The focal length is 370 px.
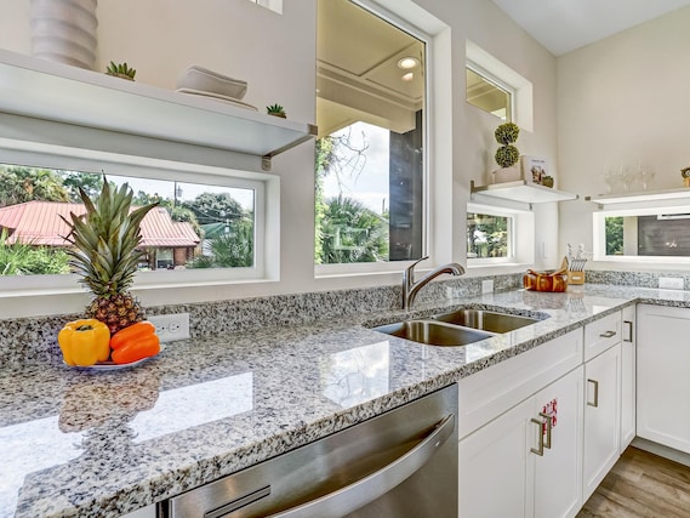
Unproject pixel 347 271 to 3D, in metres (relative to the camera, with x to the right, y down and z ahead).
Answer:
(0.01, 0.06, 1.70)

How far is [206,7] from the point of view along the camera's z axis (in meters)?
1.19

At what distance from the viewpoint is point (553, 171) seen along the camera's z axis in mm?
2940

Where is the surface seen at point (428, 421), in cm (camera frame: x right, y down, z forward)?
(19, 37, 84)

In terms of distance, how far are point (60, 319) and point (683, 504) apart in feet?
8.54

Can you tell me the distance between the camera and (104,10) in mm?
1025

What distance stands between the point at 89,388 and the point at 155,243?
0.55 m

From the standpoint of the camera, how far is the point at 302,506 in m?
0.59

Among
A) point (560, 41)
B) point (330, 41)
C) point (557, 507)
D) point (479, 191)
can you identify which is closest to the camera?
point (557, 507)

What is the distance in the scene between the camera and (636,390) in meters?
2.04

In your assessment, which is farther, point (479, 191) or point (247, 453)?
point (479, 191)

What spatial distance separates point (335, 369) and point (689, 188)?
2489 millimetres

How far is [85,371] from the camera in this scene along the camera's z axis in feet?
2.83

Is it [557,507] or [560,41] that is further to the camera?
[560,41]

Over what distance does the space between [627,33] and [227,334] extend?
3.33 meters

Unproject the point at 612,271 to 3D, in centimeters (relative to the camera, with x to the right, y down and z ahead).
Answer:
(196, 9, 266)

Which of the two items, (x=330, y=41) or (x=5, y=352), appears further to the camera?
(x=330, y=41)

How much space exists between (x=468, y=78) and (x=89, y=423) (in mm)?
2607

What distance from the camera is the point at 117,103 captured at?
0.86m

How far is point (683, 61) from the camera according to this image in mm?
2360

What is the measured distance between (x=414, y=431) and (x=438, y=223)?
1.45 metres

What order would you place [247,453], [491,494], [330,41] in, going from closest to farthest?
[247,453]
[491,494]
[330,41]

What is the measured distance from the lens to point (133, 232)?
3.01 feet
